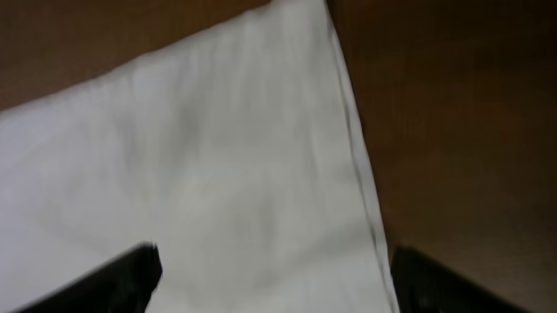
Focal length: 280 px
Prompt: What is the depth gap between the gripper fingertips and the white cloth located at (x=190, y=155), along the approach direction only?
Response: About 0.128 m along the axis.

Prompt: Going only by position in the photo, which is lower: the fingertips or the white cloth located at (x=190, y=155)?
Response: In the photo, the fingertips appear lower than the white cloth located at (x=190, y=155).

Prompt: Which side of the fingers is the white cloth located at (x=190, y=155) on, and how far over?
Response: 0.067 m left.

